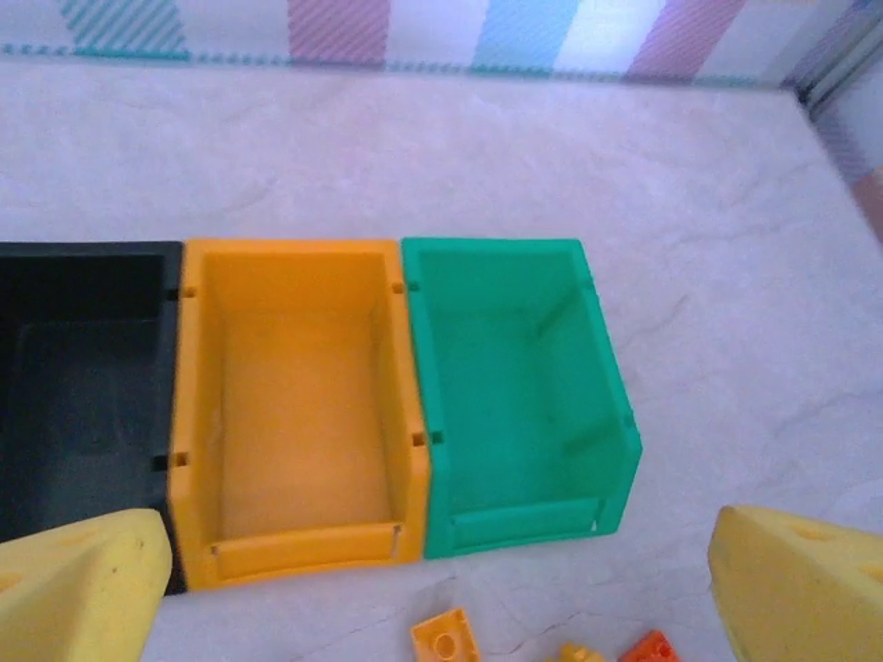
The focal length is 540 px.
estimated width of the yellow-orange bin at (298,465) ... 119 mm
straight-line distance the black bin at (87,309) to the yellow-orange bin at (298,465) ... 162 mm
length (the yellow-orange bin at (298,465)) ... 179 mm
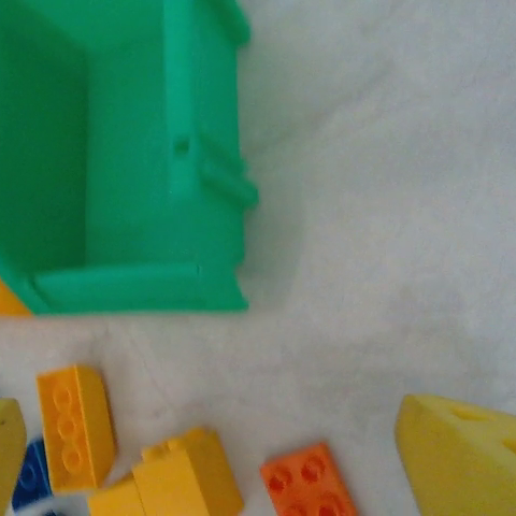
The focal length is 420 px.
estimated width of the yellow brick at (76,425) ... 37 mm
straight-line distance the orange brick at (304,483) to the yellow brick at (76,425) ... 120 mm
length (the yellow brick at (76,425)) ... 62 mm
